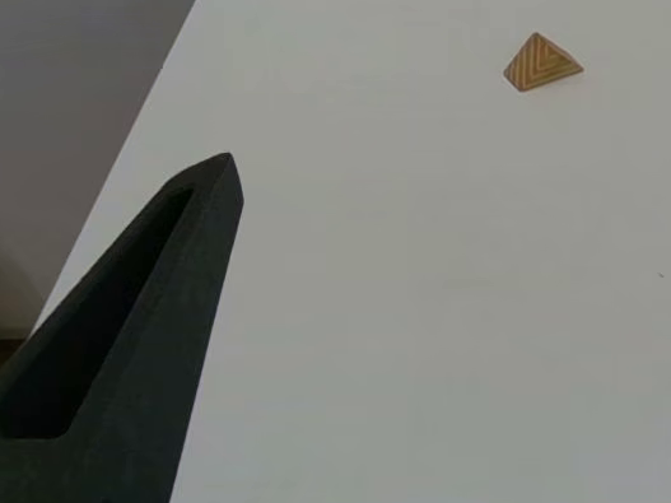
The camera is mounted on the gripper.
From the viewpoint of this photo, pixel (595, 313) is 38 cm away.
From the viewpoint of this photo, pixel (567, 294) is 39 cm away.
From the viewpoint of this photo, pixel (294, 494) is 35 cm away.
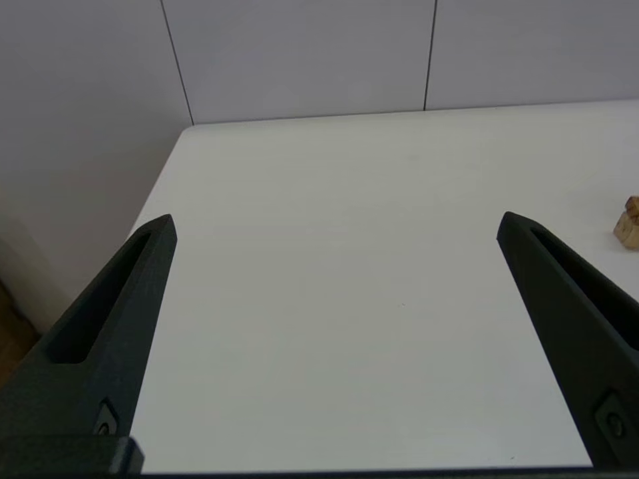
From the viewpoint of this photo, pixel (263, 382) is 36 cm away.
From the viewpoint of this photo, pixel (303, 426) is 33 cm away.
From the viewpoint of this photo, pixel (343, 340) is 39 cm away.
